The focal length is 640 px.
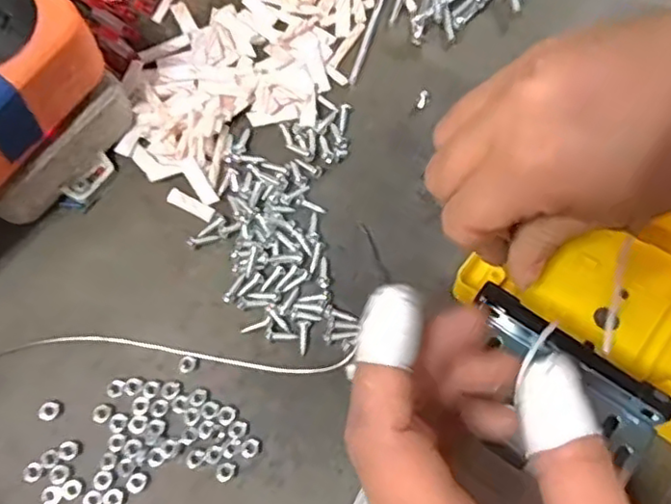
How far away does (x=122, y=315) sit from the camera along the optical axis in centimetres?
26.6

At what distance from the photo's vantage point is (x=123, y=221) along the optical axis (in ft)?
0.923

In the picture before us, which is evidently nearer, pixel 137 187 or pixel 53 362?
pixel 53 362

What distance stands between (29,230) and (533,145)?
212 millimetres

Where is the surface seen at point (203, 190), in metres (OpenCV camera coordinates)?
(-0.058, -0.027, 0.284)

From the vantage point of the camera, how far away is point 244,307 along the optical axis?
26.7cm

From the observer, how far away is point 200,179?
0.285 meters

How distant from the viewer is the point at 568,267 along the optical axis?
272 millimetres

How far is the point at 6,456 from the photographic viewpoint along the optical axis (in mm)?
244

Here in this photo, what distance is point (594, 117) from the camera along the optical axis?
18.5 centimetres

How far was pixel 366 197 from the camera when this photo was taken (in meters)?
0.288

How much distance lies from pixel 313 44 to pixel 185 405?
0.576 ft

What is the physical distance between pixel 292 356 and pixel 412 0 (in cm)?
18.9

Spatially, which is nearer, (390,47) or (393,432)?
(393,432)

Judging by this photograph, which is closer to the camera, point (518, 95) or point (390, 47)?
point (518, 95)

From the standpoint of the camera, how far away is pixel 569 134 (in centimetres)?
18.7

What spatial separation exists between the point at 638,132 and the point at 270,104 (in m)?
0.166

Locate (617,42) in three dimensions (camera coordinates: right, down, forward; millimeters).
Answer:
(82, -60, 191)

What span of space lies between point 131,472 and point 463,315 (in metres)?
0.141

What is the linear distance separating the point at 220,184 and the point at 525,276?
0.136 meters

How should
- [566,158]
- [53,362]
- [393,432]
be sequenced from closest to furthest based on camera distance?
[393,432], [566,158], [53,362]

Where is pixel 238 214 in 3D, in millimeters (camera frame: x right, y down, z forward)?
(-42, -16, 280)

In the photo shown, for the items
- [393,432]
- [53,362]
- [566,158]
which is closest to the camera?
[393,432]
